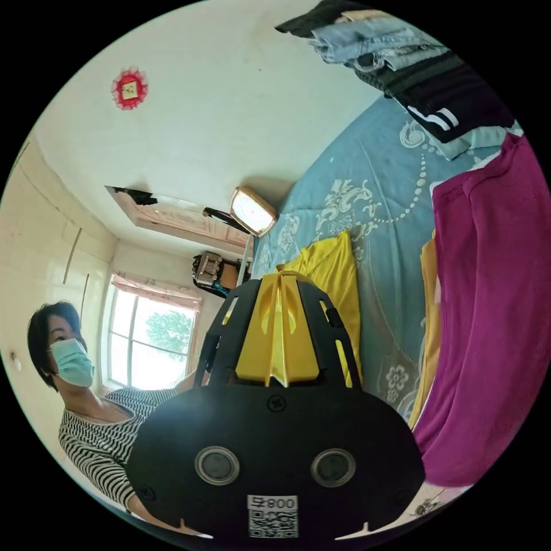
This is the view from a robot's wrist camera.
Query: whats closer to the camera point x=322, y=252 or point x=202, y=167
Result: point x=322, y=252
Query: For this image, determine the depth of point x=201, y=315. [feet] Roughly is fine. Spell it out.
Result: ten feet
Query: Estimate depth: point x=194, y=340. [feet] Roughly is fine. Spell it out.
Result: ten feet
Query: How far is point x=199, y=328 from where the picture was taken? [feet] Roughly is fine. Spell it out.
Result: ten feet
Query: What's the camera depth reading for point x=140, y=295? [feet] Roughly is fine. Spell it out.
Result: eight feet
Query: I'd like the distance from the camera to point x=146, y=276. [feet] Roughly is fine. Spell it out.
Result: nine feet
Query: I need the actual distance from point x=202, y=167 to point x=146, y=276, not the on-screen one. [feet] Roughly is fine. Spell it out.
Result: ten feet
